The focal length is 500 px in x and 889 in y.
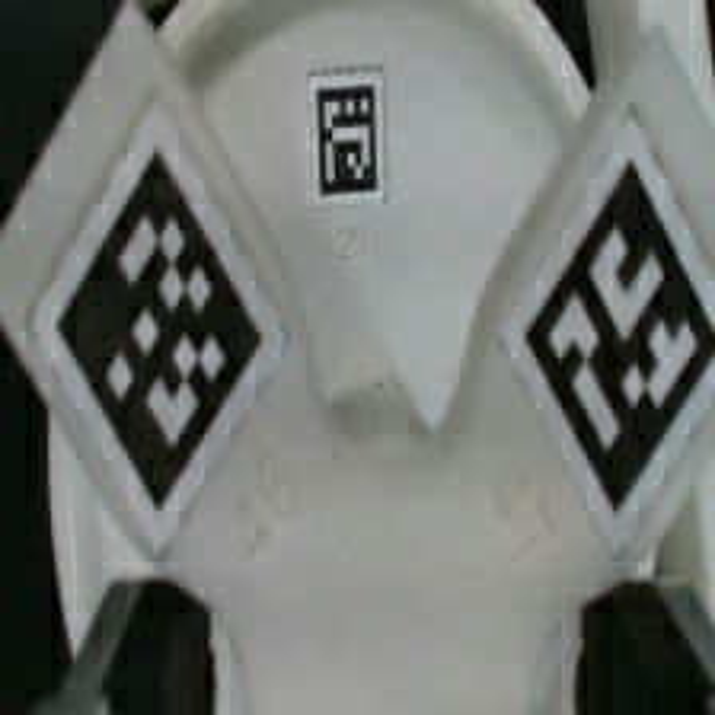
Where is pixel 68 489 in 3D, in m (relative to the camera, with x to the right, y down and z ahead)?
(-0.090, 0.024, 0.156)

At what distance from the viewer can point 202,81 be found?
0.560ft

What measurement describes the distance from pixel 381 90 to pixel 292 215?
0.037 m

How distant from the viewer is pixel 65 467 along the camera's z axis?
0.516 feet

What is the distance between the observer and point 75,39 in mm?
174

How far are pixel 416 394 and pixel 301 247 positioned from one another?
0.152 ft

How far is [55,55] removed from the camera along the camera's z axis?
17.4 cm

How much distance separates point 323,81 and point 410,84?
0.029 metres

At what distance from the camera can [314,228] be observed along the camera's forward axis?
0.536ft

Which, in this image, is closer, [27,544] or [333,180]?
[333,180]

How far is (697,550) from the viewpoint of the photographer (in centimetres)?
16.8

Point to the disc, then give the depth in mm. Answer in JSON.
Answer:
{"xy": [442, 145], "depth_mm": 172}

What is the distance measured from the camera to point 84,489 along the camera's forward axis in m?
0.155

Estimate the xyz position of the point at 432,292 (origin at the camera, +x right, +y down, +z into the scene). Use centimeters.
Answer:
(2.3, -1.1, 16.5)

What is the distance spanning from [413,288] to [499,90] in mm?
53

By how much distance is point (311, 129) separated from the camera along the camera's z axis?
0.559 ft

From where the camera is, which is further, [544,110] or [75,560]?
[544,110]
